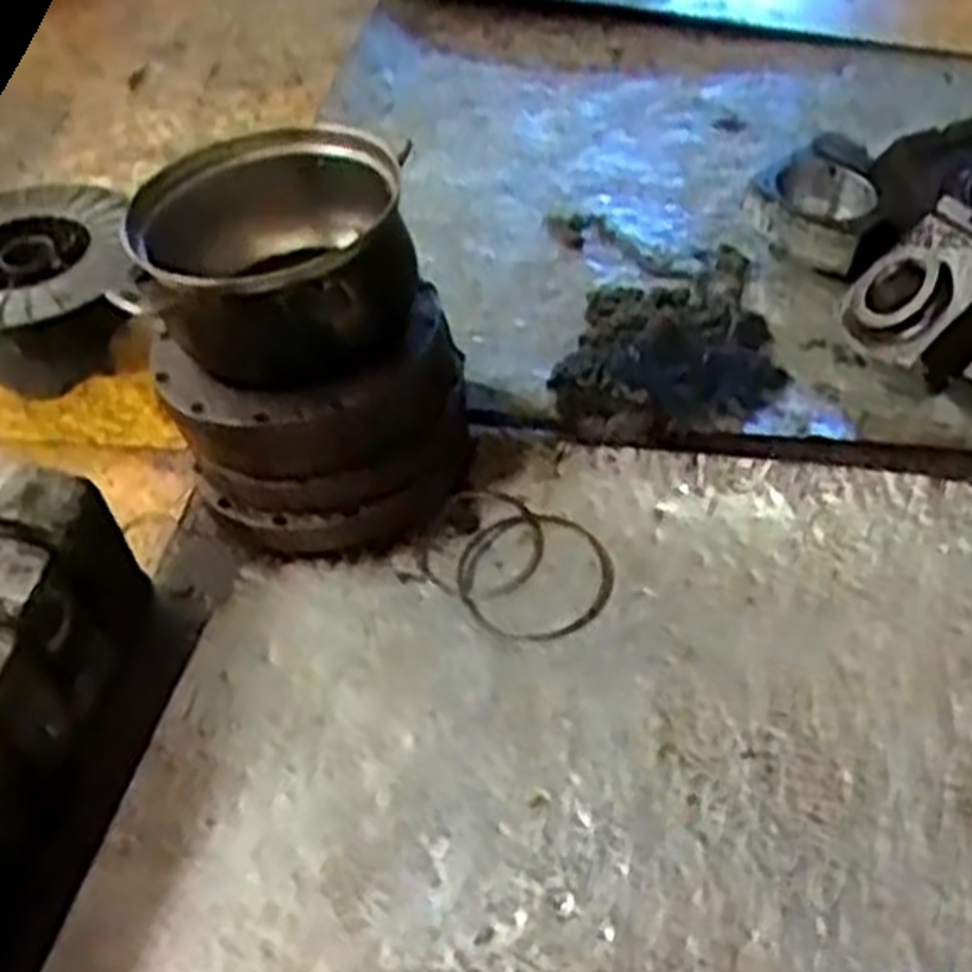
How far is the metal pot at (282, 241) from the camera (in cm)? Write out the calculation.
Edge pixels: (106, 294), (417, 294)
Actual size ~ 27.3 cm
Size in the image = 417 - 106 = 311 px
Focal length ~ 1240 px
Depth = focal length * actual size / size in the image = 1240 * 27.3 / 311 = 108.8 cm
